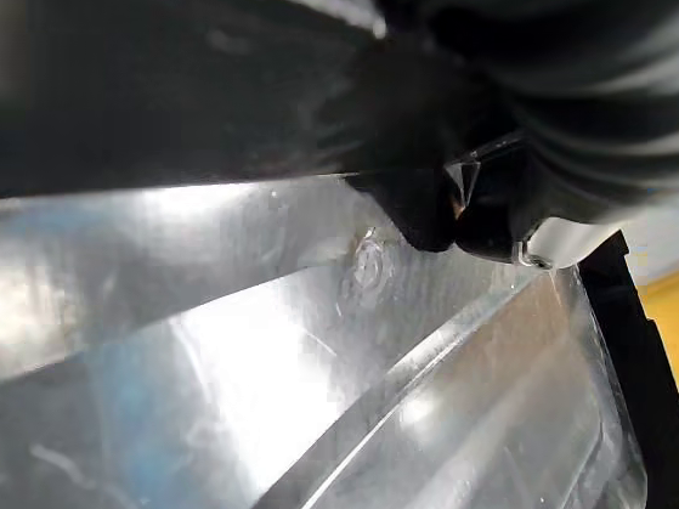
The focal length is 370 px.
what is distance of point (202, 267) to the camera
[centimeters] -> 7.4 cm or so.
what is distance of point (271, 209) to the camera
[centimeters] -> 8.9 cm or so.
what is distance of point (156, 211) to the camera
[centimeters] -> 6.1 cm or so.
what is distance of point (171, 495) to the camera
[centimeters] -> 7.2 cm or so.
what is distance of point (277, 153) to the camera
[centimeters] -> 7.4 cm or so.
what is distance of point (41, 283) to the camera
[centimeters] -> 4.8 cm or so.
